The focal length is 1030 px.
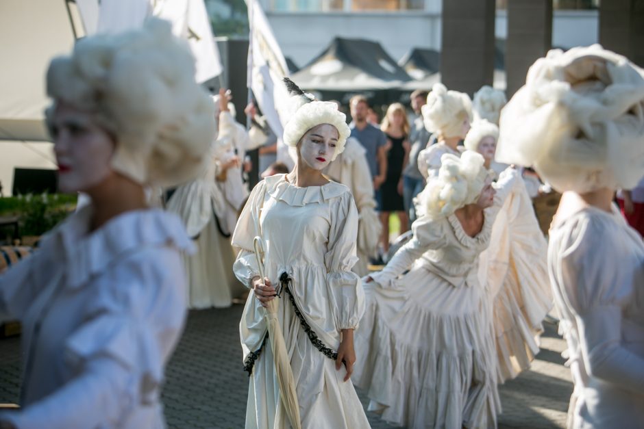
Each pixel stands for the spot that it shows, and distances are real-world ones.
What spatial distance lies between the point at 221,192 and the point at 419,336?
5474 millimetres

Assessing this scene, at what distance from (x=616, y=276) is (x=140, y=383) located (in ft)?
4.88

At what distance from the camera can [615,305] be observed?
10.0ft

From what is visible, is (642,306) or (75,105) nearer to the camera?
(75,105)

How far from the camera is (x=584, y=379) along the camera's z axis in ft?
10.7

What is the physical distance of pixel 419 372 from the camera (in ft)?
21.9

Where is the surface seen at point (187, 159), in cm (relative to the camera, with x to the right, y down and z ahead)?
(-34, -14, 258)

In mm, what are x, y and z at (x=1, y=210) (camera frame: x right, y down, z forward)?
(-3010, -39, 9688)

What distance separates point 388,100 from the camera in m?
26.5

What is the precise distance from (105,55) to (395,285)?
174 inches

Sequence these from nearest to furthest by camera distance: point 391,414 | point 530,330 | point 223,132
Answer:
point 391,414 < point 530,330 < point 223,132

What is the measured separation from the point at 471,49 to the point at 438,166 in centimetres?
797

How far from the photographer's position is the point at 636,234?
10.6 feet

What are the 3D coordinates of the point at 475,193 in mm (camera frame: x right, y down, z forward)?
(965, -133, 6469)

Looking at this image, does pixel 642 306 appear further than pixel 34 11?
No

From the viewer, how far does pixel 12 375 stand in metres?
8.09

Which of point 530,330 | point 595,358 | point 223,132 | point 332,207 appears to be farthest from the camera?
point 223,132

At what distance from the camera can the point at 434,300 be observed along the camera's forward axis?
22.0 ft

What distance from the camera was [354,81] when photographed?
26.5 meters

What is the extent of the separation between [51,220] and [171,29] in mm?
7852

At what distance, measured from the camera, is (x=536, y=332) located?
315 inches

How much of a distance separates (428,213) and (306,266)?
1470 mm

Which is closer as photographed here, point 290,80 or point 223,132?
point 290,80
